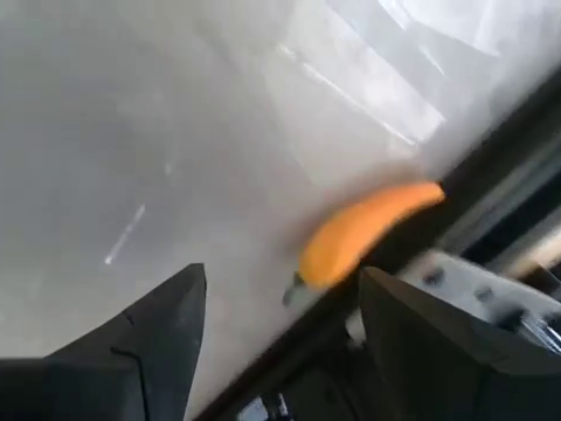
1. What depth would a depth sensor at the camera report for the orange carrot at <365, 232> (inches)? Number only.
5.2
2. Compute the depth of pixel <126, 35> in camera coordinates. Answer in inches. Number only.
2.8
3. pixel <15, 354> further than 2 in from cam
yes
4. Give the depth of pixel <251, 395> relative to the camera. Answer in inches. Number only.
7.7
5. how far away is pixel <325, 22> from the camera in this shot
Answer in inches. Number only.
3.4
6. Out of pixel <16, 269> and pixel <283, 208>, which is closer in?
pixel <16, 269>
